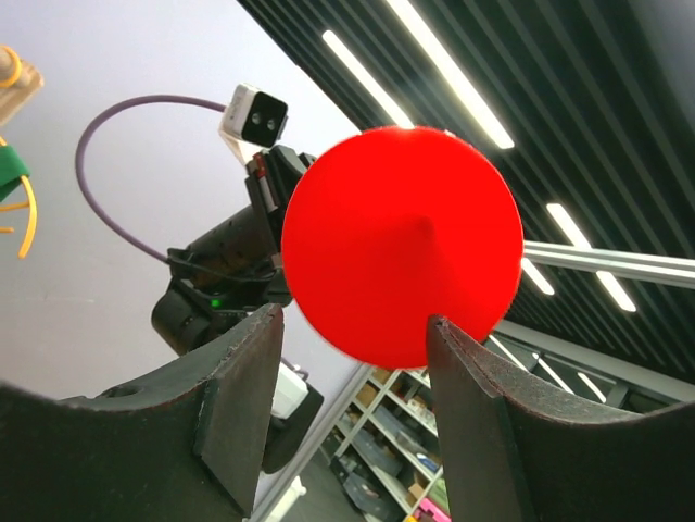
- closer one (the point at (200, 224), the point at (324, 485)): the point at (200, 224)
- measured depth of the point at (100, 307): 0.76 metres
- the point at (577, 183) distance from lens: 2.47 metres
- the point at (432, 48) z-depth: 2.24 metres
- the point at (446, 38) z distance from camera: 2.20 metres
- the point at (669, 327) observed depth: 3.27 metres
